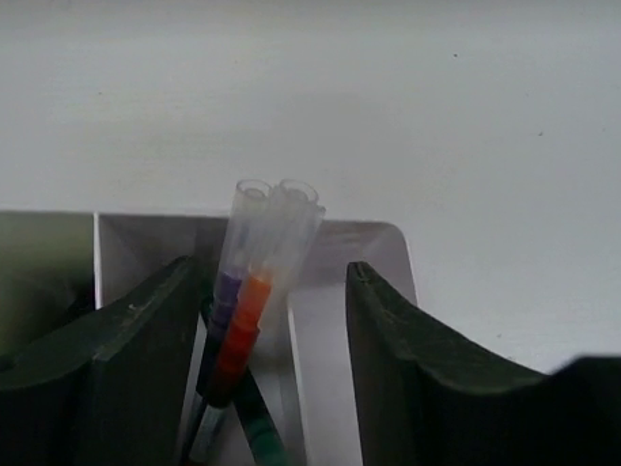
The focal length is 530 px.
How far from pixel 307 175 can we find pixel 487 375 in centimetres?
20.1

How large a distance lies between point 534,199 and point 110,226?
0.22 m

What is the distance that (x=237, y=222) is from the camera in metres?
0.17

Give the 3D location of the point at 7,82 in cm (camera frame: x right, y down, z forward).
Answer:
(-15.6, -7.7, 26.2)

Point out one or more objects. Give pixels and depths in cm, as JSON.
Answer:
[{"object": "boxed pens", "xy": [254, 283], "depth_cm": 16.5}]

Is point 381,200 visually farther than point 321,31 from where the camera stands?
No

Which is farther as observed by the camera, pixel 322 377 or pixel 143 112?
pixel 143 112

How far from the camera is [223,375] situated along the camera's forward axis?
0.561 ft

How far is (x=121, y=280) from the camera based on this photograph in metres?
0.15

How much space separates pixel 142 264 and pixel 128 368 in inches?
3.46

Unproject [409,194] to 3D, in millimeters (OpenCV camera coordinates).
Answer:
(50, -19, 269)

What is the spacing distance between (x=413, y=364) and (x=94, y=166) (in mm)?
221

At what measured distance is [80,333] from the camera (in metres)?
0.09

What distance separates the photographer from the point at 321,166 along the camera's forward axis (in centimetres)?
26.8

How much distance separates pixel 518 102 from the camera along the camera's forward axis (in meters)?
0.29

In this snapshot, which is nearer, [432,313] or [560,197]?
[432,313]

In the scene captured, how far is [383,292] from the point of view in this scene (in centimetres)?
11.6

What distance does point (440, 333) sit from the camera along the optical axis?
9.4 cm
